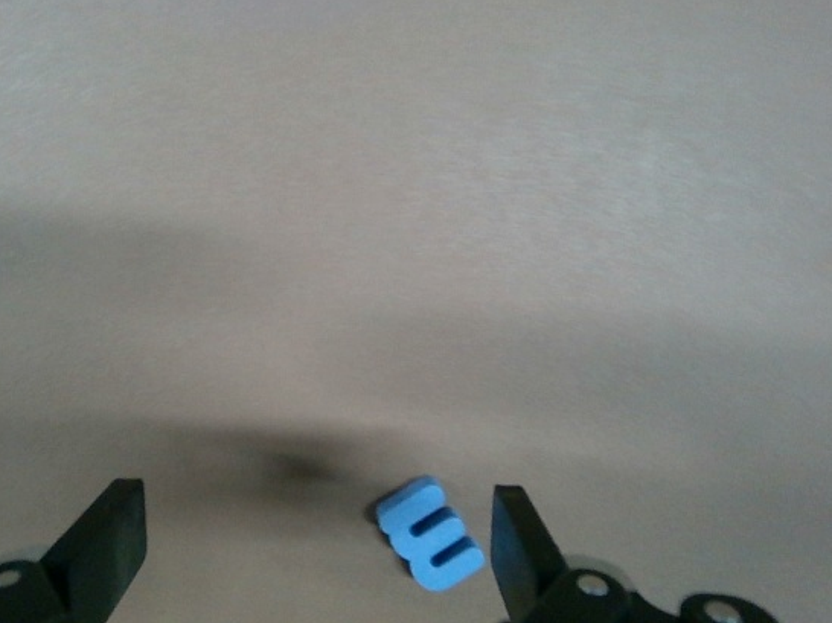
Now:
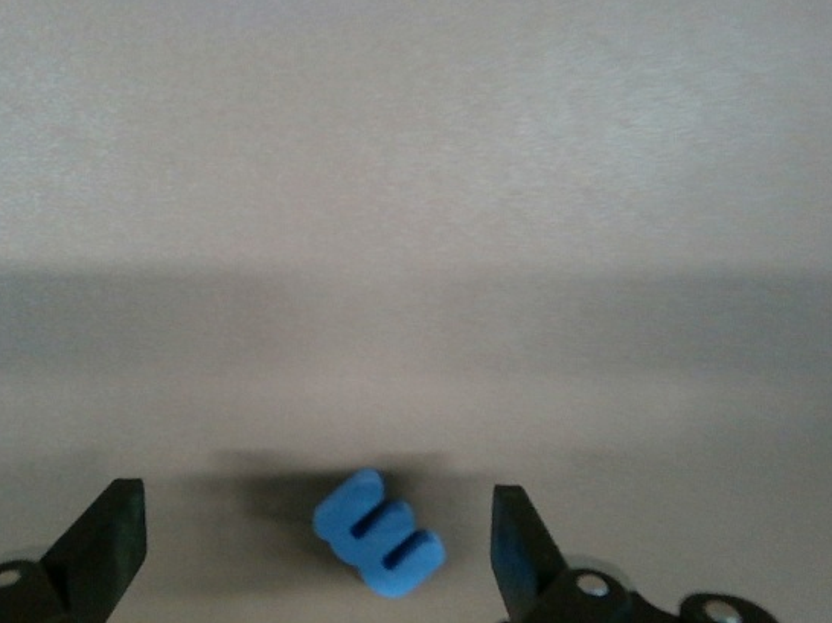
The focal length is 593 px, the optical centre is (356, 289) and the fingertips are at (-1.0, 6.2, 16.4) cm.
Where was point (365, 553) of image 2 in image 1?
[417, 549]
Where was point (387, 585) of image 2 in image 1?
[431, 580]
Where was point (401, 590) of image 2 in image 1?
[442, 585]
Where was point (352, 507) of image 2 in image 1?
[415, 511]
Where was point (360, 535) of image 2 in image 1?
[417, 534]
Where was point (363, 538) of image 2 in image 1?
[419, 537]
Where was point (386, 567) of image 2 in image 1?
[433, 564]
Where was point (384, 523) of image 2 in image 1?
[440, 526]
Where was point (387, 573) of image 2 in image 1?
[433, 569]
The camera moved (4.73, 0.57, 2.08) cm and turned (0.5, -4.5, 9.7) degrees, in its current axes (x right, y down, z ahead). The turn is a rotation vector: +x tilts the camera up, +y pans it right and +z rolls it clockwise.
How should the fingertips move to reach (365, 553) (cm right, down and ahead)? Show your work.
In image 1: (417, 549)
Lens distortion: small
Without the rotation = (417, 549) rotated by (-0.5, 4.5, -9.7) degrees = (509, 541)
Disparity in x = 509 - 365 = 144 px
Pixels from centre = 509 - 356 = 153 px
Depth = (focal length * move right - pixels from centre * move ahead) / disparity = (593 * 4.73 - 153 * 2.08) / 144 = (2804.89 - 318.24) / 144 = 2486.65 / 144 = 17.3 cm
Right of the camera = (x - centre x) * depth / focal length = (365 - 356) * 17.3 / 593 = 0.3 cm
Down from the camera = (y - centre y) * depth / focal length = (553 - 289) * 17.3 / 593 = 7.7 cm
Offset = (right, down, depth) - fingertips = (0.3, 7.7, 17.3) - (-1.0, 6.2, 16.4) = (1.3, 1.5, 0.9) cm
Between the fingers? maybe
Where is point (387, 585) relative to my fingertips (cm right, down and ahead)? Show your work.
In image 1: (431, 580)
Lens distortion: small
Without the rotation = (431, 580) rotated by (-0.5, 4.5, -9.7) degrees = (529, 570)
Disparity in x = 529 - 387 = 142 px
Pixels from centre = 529 - 356 = 173 px
Depth = (focal length * move right - pixels from centre * move ahead) / disparity = (593 * 4.73 - 173 * 2.08) / 142 = (2804.89 - 359.84) / 142 = 2445.05 / 142 = 17.2 cm
Right of the camera = (x - centre x) * depth / focal length = (387 - 356) * 17.2 / 593 = 0.9 cm
Down from the camera = (y - centre y) * depth / focal length = (585 - 289) * 17.2 / 593 = 8.6 cm
Offset = (right, down, depth) - fingertips = (0.9, 8.6, 17.2) - (-1.0, 6.2, 16.4) = (1.9, 2.4, 0.8) cm
Between the fingers? no
